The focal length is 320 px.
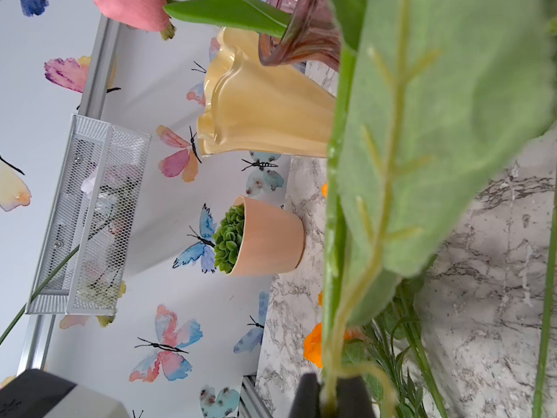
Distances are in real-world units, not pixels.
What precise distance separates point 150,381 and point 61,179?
15.96 inches

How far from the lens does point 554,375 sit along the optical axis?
0.20m

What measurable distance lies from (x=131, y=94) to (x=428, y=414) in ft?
2.33

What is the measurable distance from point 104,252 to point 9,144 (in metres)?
0.29

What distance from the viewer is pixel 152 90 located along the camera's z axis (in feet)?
2.31

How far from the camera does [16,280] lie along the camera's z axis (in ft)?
2.09

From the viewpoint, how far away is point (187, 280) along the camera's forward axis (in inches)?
28.82

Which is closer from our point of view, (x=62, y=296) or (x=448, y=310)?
(x=448, y=310)

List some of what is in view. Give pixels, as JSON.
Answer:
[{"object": "large leaf", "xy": [432, 99]}]

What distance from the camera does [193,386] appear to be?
0.73 meters

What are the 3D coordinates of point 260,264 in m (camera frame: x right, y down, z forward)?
(-0.027, 0.089, 0.564)

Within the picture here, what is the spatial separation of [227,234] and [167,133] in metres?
0.27

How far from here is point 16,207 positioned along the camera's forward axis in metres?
0.64

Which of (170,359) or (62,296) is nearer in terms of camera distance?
(62,296)

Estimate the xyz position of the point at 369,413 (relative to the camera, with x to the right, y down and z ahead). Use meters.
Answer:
(0.022, 0.045, 0.073)

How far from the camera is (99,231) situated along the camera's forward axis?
0.51 meters

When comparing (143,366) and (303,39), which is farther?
(143,366)

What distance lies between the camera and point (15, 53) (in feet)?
2.06
